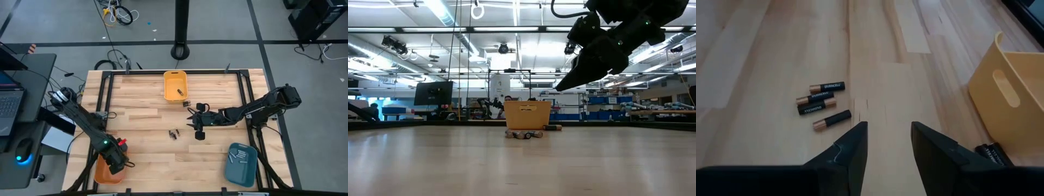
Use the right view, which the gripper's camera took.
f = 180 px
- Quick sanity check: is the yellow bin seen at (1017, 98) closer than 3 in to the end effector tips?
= no
